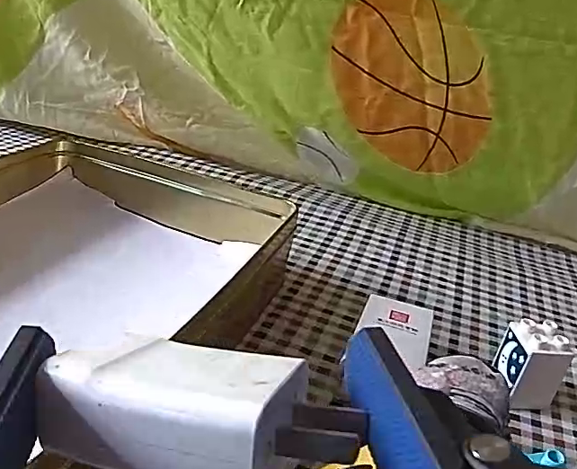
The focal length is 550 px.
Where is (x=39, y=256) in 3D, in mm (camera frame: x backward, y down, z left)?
(-316, 15, 153)

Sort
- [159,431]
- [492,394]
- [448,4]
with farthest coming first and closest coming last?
[448,4], [492,394], [159,431]

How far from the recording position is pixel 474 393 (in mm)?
211

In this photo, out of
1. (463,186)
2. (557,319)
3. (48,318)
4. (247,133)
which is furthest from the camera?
(247,133)

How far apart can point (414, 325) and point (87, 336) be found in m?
0.172

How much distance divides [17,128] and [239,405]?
23.40 inches

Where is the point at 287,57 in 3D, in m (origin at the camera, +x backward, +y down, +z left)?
(-0.477, -0.158, -0.001)

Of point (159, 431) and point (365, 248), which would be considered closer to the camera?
point (159, 431)

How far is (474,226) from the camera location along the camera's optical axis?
1.704 ft

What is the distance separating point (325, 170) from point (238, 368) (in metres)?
0.442

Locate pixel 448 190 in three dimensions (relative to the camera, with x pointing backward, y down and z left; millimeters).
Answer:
(-501, -39, -151)

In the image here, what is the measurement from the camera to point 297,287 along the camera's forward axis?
1.196 ft

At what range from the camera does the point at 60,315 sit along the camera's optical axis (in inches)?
10.69

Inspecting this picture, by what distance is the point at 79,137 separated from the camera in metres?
0.575

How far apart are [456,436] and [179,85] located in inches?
19.74

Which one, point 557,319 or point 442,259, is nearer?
point 557,319

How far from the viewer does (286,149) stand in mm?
536

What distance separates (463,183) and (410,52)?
5.05 inches

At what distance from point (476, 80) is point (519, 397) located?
0.936ft

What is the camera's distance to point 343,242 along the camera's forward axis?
0.447m

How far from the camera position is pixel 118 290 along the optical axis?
1.005 ft

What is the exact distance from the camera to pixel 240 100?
52.0cm

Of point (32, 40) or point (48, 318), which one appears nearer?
point (48, 318)
